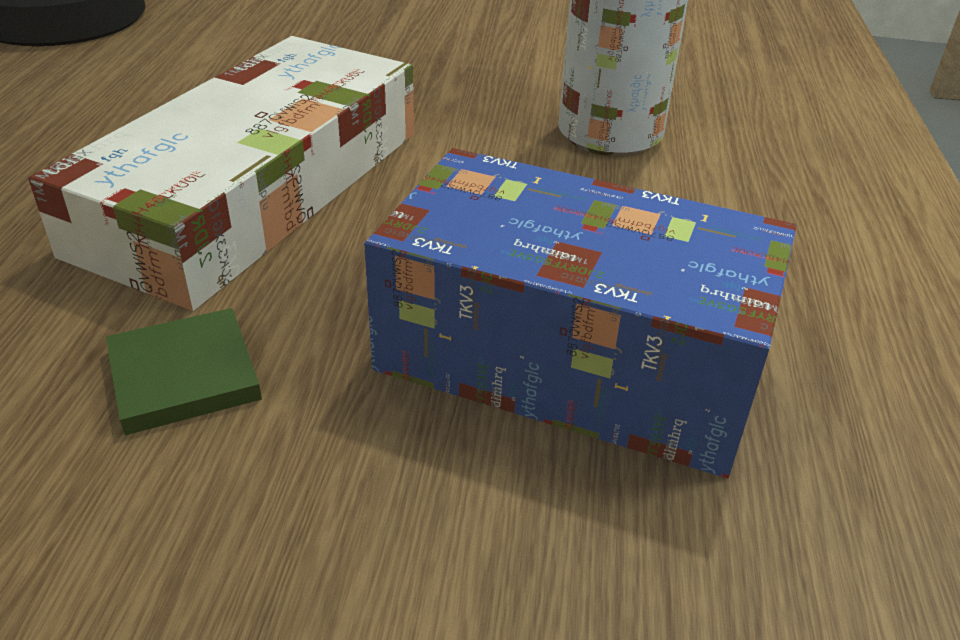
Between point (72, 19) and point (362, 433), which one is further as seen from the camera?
point (72, 19)

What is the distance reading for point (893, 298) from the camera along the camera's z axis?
1.445 ft

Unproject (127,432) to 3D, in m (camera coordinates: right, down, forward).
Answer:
(-0.142, 0.045, 0.352)

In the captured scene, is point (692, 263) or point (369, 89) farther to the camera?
point (369, 89)

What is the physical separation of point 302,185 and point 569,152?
17.7 cm

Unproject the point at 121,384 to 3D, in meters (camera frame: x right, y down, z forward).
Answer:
(-0.149, 0.027, 0.362)

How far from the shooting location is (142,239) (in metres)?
0.40

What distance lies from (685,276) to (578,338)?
1.85 inches

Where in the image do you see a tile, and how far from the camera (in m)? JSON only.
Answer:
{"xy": [180, 370], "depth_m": 0.370}

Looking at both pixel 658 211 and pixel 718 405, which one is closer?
pixel 718 405

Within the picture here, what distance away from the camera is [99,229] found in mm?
412

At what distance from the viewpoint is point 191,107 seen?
0.48m

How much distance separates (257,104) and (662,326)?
11.07 inches

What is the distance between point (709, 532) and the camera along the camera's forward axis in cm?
32.4

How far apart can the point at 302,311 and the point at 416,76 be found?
27.9cm

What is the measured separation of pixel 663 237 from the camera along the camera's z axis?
35.2cm

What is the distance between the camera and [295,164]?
45.3 centimetres

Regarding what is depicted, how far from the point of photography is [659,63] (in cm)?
50.9
